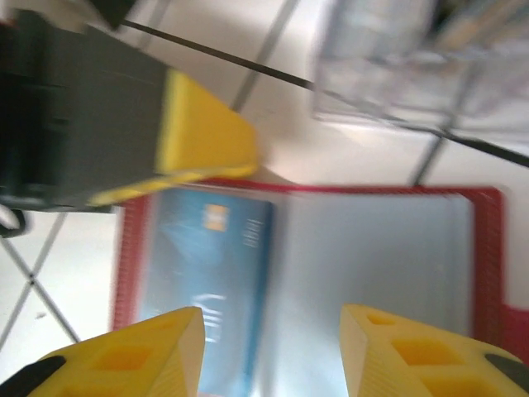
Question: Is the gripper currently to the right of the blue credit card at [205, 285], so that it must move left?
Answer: yes

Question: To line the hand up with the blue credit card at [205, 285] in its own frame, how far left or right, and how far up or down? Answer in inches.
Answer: left 1.1in / down 1.1in

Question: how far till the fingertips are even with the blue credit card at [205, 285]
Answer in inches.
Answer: approximately 1.9in

